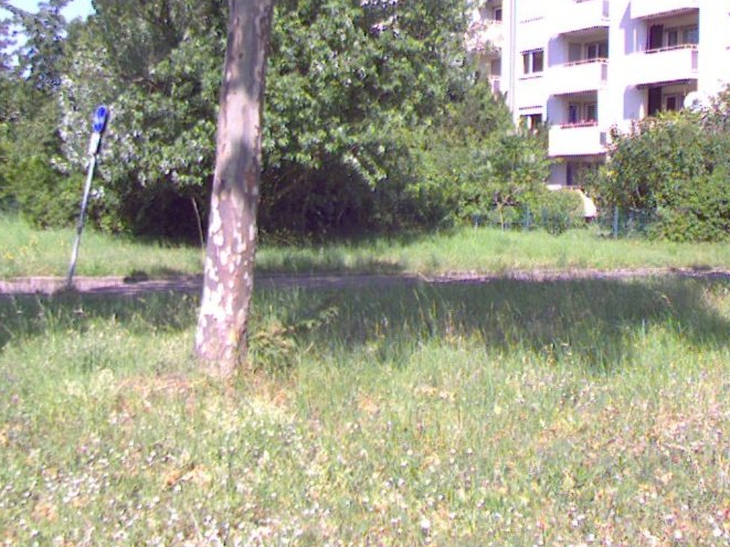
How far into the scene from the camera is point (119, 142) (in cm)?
2351

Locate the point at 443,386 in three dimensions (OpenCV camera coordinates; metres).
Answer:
(0.58, 0.80, 8.14)

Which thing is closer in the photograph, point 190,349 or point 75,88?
point 190,349

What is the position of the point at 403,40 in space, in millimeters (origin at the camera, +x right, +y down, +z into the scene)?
(860, -4917, 23764)

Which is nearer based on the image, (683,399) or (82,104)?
(683,399)

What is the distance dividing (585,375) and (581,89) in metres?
44.1

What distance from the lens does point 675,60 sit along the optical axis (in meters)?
44.0

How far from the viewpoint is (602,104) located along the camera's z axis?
48327 mm

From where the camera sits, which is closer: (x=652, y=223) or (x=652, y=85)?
(x=652, y=223)

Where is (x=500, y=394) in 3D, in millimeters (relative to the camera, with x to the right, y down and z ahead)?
(897, 767, 7299)

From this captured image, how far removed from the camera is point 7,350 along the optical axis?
9.28 meters

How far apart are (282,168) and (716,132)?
47.3 ft

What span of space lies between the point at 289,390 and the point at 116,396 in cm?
111

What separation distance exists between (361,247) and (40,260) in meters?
7.66

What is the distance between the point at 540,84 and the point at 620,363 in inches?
1783

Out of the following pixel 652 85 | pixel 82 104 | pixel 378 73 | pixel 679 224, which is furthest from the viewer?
pixel 652 85

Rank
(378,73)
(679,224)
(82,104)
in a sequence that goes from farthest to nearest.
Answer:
(679,224) > (82,104) > (378,73)

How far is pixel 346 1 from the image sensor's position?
23.2 metres

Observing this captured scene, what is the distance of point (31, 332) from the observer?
10.7m

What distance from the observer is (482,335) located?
10816mm

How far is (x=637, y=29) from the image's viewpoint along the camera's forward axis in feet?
153

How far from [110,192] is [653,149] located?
14997 mm

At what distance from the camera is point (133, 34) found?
24743 millimetres
